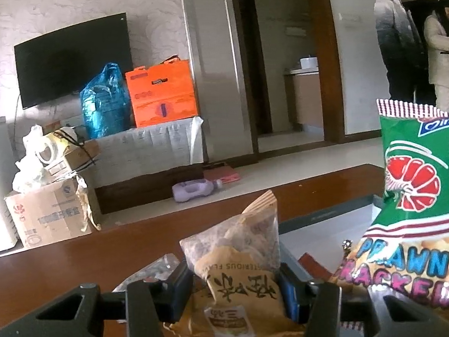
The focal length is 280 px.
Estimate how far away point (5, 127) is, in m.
1.63
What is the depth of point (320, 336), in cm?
6.5
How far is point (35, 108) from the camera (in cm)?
178.8
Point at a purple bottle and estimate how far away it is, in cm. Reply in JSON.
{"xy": [184, 191], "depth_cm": 181.3}
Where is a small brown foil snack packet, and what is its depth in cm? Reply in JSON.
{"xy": [237, 310], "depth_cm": 11.2}
